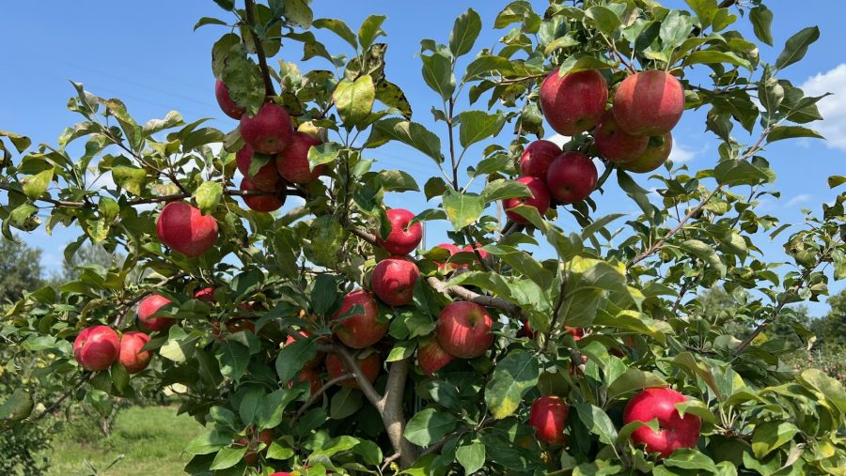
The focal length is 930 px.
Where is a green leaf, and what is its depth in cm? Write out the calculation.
Position in the image: (408, 136)
Opposite edges: (373, 125), (440, 147)
Span in the image = sqrt((440 - 373)^2 + (147 - 125)^2) = 71 px
Actual span ≈ 7.5 cm
Distance = focal length * actual span / span in the image = 930 * 7.5 / 71 = 98.2 cm
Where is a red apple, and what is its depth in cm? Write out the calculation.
Position in the image: (666, 422)
Opposite edges: (629, 400), (696, 445)
Span in the image = sqrt((696 - 629)^2 + (445 - 400)^2) = 81 px
Actual span ≈ 7.8 cm
Distance = focal length * actual span / span in the image = 930 * 7.8 / 81 = 89.6 cm
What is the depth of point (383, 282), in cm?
106.1
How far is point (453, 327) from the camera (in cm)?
100.0
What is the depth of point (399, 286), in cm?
106.0
